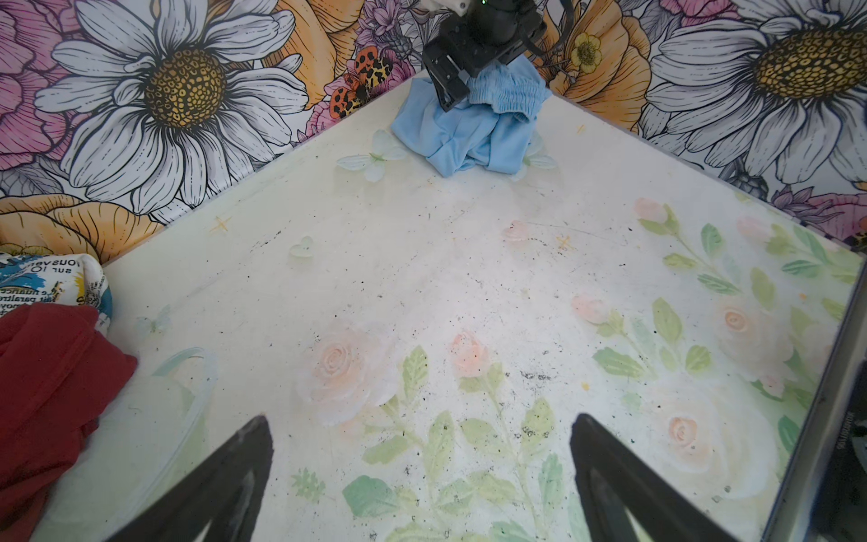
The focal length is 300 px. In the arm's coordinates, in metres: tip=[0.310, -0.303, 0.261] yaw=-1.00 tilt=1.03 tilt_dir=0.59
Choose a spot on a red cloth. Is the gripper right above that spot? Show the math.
Red cloth: at (64, 371)
Spot straight below the gripper: (431, 458)
Gap right in the picture ≈ -0.333 m
Gap up in the picture ≈ 0.066 m
Picture right, in the arm's axes = (cos(yaw), sin(yaw)) = (cos(-1.00), sin(-1.00)) = (0.540, -0.841)
Picture up, in the arm's axes = (-sin(yaw), cos(yaw)) = (0.841, 0.540)
Move = gap right · picture right + gap up · picture up = -0.333 · (0.540, -0.841) + 0.066 · (0.841, 0.540) = (-0.124, 0.316) m
Goal = tip + move = (0.310, -0.303) + (-0.124, 0.316) = (0.186, 0.013) m
Distance to move = √((-0.124)² + 0.316²) = 0.339 m
Lined up (within 0.02 m)? 0.339 ≥ 0.02, so no
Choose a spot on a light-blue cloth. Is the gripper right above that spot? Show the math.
Light-blue cloth: at (483, 134)
Spot straight below the gripper: (431, 458)
Gap right in the picture ≈ 0.086 m
Gap up in the picture ≈ 0.377 m
Picture right, in the arm's axes = (cos(yaw), sin(yaw)) = (cos(-1.00), sin(-1.00)) = (0.540, -0.841)
Picture up, in the arm's axes = (-sin(yaw), cos(yaw)) = (0.841, 0.540)
Move = gap right · picture right + gap up · picture up = 0.086 · (0.540, -0.841) + 0.377 · (0.841, 0.540) = (0.363, 0.131) m
Goal = tip + move = (0.310, -0.303) + (0.363, 0.131) = (0.673, -0.172) m
Distance to move = √(0.363² + 0.131²) = 0.386 m
Lined up (within 0.02 m)? 0.386 ≥ 0.02, so no
